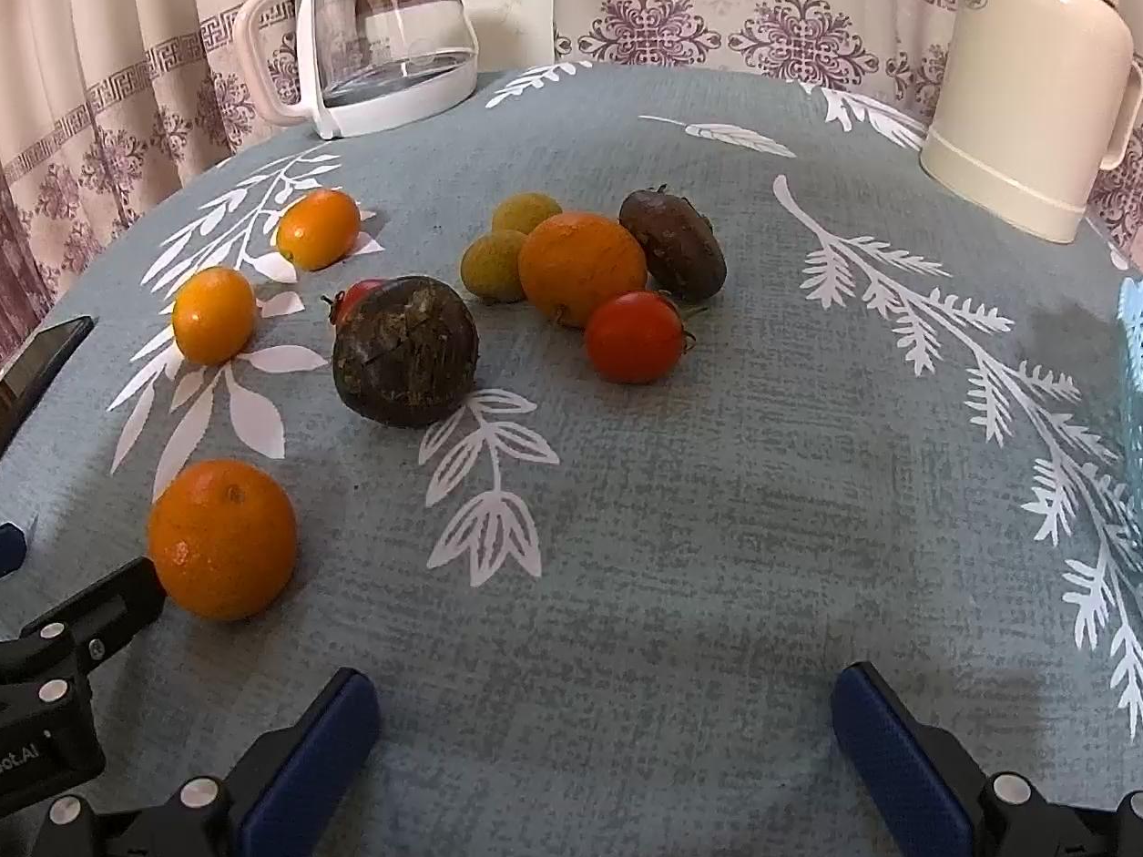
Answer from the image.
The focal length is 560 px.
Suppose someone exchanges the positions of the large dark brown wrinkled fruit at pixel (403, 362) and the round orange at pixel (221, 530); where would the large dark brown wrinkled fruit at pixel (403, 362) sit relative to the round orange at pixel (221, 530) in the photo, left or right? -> left
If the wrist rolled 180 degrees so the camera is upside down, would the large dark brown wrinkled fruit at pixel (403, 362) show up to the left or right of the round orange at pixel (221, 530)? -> left
